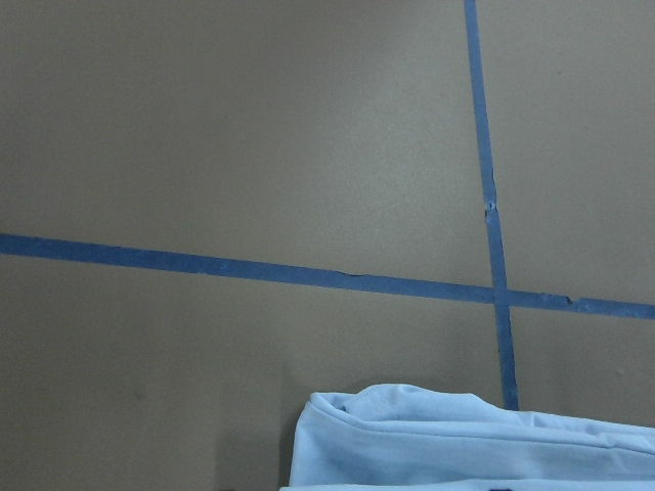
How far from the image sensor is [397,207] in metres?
0.29

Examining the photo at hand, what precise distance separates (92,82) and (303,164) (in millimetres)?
129

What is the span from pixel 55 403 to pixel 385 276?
17.6cm

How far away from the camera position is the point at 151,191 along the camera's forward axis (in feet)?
0.85

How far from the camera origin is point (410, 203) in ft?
0.97

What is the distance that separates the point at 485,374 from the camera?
0.886ft

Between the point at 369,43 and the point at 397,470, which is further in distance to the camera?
the point at 369,43

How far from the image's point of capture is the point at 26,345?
21.9cm

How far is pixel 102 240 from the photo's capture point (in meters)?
0.24

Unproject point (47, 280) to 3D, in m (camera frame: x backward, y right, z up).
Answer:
(-0.231, -0.136, -0.016)

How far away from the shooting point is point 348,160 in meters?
0.30

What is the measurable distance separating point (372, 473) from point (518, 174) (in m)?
0.22

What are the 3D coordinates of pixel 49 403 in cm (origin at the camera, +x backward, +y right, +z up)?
(-21.4, -12.6, -7.0)

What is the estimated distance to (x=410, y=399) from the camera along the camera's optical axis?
242 millimetres

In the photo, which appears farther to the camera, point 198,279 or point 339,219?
point 339,219

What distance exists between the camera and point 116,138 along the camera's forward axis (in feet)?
0.87

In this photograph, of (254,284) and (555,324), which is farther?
(555,324)

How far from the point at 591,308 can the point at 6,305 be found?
0.33m

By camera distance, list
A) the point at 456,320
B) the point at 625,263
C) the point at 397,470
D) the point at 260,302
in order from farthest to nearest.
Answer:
the point at 625,263 > the point at 456,320 > the point at 260,302 > the point at 397,470

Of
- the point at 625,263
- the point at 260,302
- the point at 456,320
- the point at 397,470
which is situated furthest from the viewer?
the point at 625,263

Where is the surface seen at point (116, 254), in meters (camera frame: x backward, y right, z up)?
(-0.243, -0.108, -0.003)

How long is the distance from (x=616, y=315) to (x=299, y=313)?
0.21m

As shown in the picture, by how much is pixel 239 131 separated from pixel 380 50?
12.3 cm
